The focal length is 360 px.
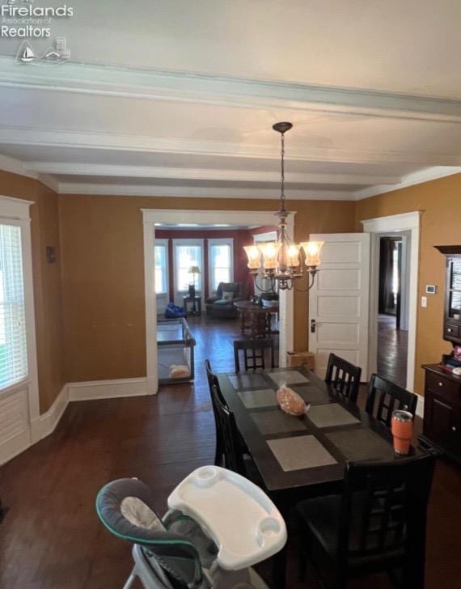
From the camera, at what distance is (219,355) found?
22.1 feet

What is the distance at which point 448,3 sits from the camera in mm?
1352

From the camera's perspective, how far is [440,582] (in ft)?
6.71

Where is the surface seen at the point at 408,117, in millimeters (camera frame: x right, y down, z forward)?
(1110, -1100, 2230)

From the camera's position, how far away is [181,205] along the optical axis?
15.8 feet

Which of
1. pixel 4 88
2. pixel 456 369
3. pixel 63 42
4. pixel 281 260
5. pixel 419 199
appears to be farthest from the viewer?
pixel 419 199

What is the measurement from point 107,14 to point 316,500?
256 cm

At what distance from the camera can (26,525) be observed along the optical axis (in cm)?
251

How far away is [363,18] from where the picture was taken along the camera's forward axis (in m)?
1.43

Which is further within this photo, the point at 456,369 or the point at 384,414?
the point at 384,414

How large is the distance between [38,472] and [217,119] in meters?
3.24

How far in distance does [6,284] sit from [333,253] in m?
3.92

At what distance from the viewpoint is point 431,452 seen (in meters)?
1.63

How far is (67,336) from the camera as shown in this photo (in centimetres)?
461

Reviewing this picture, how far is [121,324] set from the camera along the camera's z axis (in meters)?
4.76

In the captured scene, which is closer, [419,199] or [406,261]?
[419,199]

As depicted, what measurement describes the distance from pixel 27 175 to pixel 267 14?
296cm

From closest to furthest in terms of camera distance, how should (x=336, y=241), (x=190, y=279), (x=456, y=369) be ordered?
(x=456, y=369) → (x=336, y=241) → (x=190, y=279)

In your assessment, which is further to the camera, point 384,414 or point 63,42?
point 384,414

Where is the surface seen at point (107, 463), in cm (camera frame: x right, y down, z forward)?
(-112, 154, 327)

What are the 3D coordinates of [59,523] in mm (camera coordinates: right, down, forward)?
(-1206, 1617, 2525)

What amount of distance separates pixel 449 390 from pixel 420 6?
9.50 ft

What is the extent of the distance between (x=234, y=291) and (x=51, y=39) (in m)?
9.16
